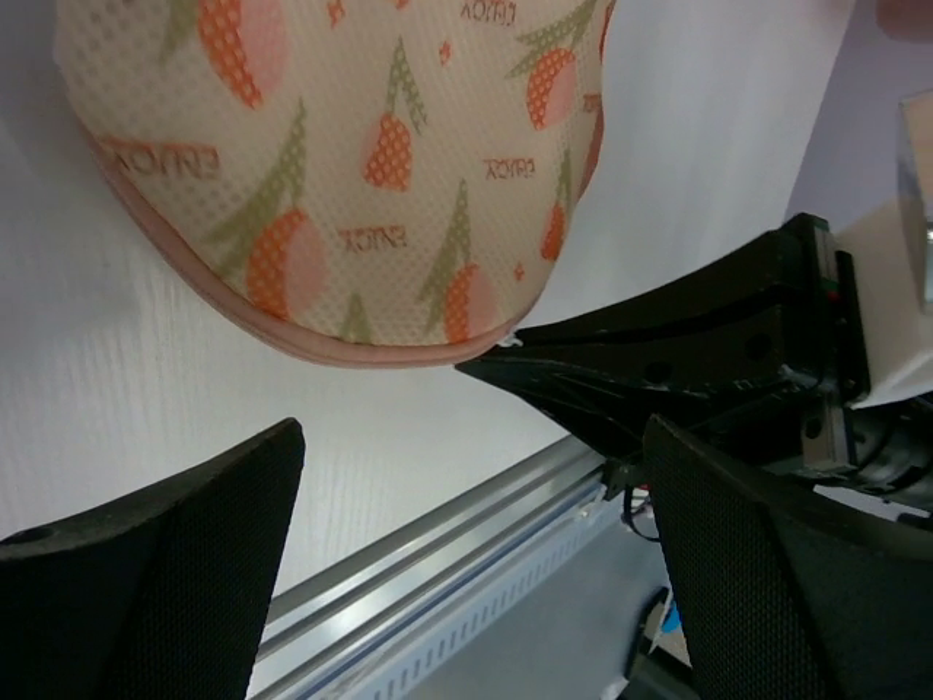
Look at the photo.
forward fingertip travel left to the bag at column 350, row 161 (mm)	56
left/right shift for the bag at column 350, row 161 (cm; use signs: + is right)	-3.1
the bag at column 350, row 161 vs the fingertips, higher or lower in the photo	higher
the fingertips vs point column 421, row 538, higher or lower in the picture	higher
